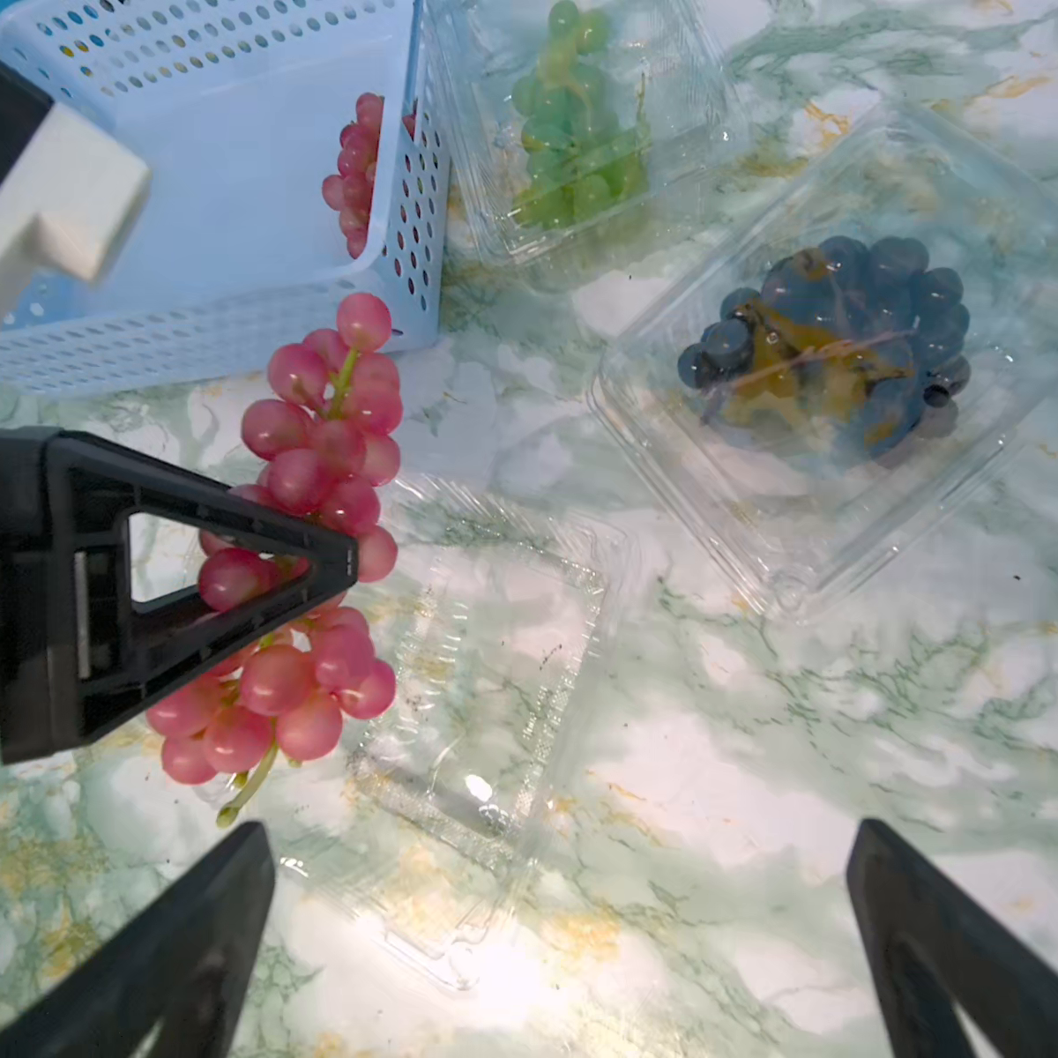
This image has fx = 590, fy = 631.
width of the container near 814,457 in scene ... 22 cm
